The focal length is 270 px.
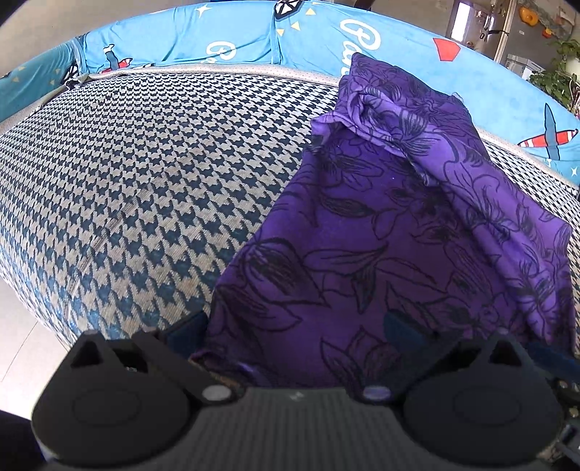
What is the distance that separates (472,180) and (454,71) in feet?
1.15

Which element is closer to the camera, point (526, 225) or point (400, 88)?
point (526, 225)

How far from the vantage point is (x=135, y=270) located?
17.6 centimetres

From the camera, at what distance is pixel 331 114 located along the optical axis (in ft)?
0.97

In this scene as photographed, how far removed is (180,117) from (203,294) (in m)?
0.29

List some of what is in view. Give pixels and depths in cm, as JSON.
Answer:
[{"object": "bright blue printed sofa cover", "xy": [254, 40], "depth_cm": 43.6}, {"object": "houndstooth woven seat cushion", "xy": [145, 174], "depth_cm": 24.7}]

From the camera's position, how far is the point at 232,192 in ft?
0.78

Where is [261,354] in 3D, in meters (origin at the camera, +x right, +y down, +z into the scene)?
(-0.020, 0.058, 0.142)

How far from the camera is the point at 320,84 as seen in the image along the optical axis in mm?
441

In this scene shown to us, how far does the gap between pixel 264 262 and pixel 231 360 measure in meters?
0.07

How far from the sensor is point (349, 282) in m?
0.18

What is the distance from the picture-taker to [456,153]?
224mm

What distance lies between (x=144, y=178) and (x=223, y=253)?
0.14 metres

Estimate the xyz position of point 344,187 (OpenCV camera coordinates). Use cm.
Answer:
(4.6, -6.0, 25.1)

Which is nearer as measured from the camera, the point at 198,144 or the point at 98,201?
the point at 98,201

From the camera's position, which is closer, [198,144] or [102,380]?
[102,380]

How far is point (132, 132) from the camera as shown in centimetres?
30.7

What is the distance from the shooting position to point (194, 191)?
0.771 ft
